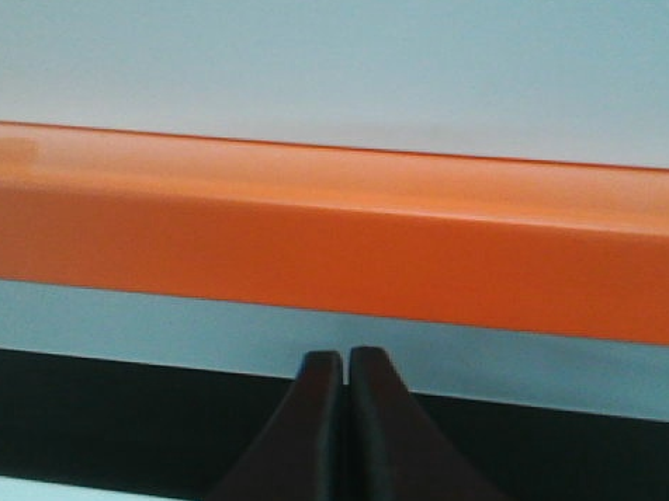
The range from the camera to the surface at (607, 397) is 6.3 inches.
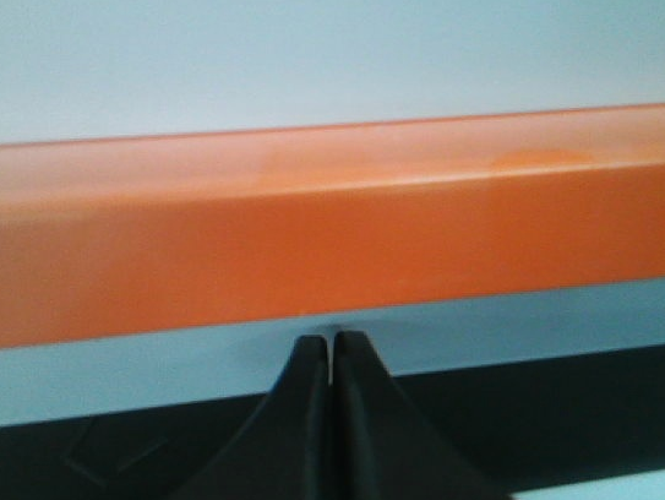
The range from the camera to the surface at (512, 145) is 3.9 inches.
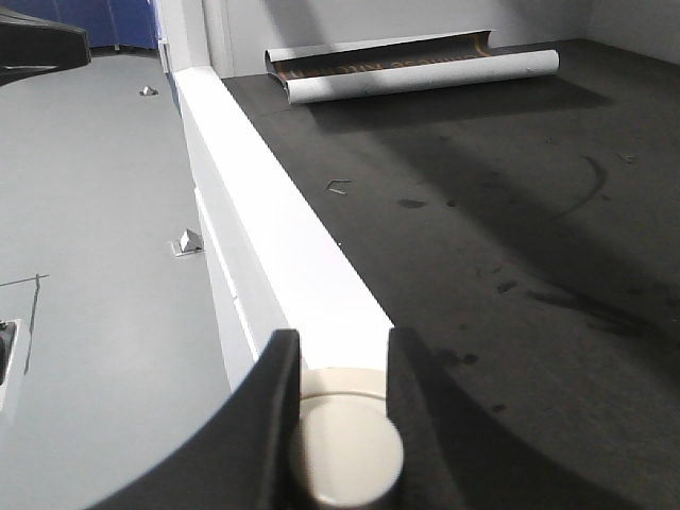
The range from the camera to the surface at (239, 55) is 32.9 inches.
